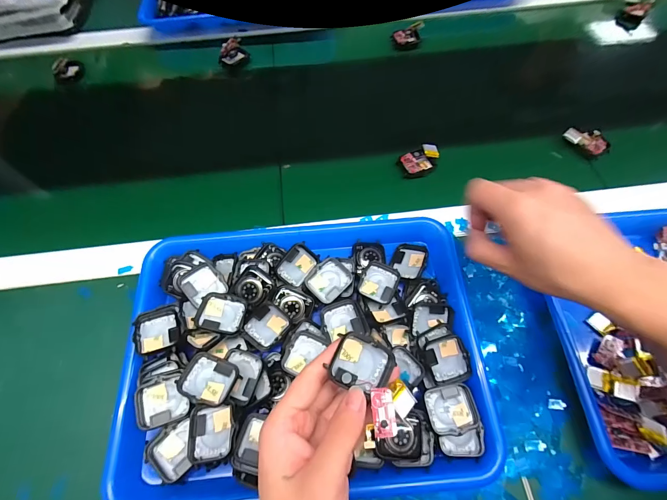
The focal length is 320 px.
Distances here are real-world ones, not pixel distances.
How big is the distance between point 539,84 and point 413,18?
759 mm

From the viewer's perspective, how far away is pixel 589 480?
0.280 meters

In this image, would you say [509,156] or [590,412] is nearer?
[590,412]

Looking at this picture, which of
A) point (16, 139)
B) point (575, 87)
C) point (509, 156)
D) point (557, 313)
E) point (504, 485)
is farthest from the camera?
point (575, 87)

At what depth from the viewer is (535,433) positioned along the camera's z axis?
29.7cm

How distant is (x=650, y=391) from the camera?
0.973 ft

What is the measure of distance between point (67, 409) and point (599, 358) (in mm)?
521

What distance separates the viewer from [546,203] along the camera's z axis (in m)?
0.232

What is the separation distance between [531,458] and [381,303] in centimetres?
18.8

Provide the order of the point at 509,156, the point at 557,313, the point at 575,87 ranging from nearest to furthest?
the point at 557,313, the point at 509,156, the point at 575,87

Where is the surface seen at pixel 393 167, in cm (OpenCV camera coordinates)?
(8.2, -11.3, 44.0)

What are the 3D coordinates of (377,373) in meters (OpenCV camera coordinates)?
(0.032, 0.090, 0.235)

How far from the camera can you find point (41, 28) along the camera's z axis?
1.718 ft

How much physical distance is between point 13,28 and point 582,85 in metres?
1.374

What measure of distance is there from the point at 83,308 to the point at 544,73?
1325 mm

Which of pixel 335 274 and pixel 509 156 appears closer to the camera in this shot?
pixel 335 274

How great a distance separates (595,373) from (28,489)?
53.0cm

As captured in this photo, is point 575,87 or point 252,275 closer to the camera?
point 252,275

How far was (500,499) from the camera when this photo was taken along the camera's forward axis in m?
0.275

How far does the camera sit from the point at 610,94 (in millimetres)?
961

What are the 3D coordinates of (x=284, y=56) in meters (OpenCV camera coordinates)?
(-0.082, -0.325, 0.543)

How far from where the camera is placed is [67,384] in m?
0.329

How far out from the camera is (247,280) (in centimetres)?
31.9
